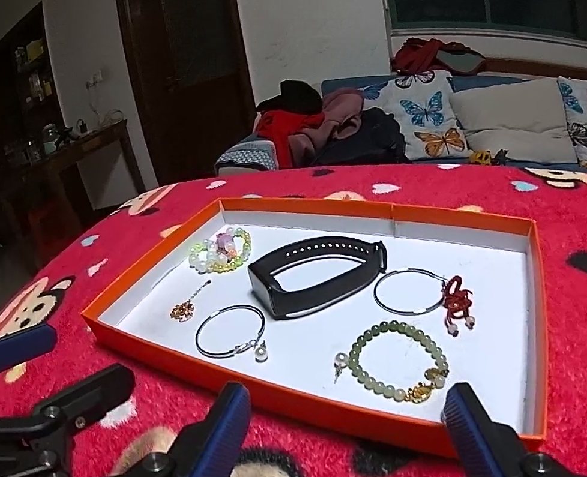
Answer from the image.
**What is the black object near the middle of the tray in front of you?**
A fitness band

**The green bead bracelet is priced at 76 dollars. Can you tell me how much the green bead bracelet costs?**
The green bead bracelet costs 76 dollars.

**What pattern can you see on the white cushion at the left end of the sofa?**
It has colourful butterflies printed on it.

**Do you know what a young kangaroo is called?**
A young kangaroo is called a joey.

**the depth at the red charm at (458, 302)? Tell me briefly.**
Depth: 0.21 m.

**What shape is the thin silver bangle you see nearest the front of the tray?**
A round ring

